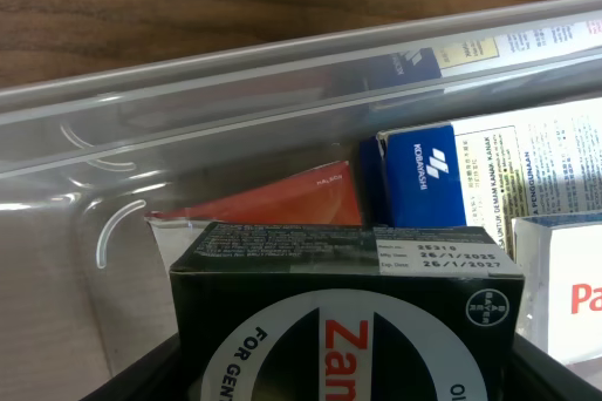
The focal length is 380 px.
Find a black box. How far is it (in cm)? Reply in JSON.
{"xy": [346, 319], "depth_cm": 6.8}
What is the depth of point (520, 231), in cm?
14.7
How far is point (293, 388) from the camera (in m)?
0.072
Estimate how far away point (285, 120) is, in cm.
16.4
